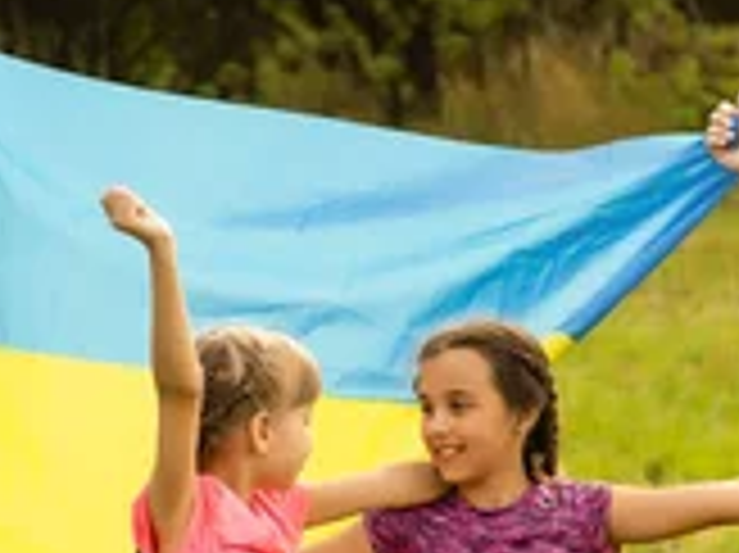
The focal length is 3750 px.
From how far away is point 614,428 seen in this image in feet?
40.9

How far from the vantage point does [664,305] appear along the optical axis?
55.2ft

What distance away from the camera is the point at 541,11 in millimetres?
27616

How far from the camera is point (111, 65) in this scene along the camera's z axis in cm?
2856

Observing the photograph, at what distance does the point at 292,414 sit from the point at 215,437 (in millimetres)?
120

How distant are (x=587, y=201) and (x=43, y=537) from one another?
1124 mm

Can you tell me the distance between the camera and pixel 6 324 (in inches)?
256

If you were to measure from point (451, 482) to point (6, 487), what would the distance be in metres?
1.14

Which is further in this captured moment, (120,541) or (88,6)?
(88,6)

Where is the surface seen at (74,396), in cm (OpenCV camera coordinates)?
(-51, 21, 649)

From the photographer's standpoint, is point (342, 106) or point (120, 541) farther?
point (342, 106)

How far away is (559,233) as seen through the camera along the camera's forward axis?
260 inches

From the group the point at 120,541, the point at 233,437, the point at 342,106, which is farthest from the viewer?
the point at 342,106

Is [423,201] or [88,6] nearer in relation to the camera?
[423,201]

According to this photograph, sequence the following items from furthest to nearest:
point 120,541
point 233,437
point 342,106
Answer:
point 342,106, point 120,541, point 233,437

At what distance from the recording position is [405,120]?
1068 inches

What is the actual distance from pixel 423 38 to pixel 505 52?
862mm

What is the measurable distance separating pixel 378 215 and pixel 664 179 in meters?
0.51

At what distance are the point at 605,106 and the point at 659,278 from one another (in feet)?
26.8

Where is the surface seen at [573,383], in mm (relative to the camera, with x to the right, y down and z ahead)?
(746, 390, 13724)

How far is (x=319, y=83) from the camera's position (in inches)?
1084

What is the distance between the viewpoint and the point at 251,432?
5.40 m

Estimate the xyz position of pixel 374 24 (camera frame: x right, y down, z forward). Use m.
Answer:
(0.03, -1.89, 28.12)
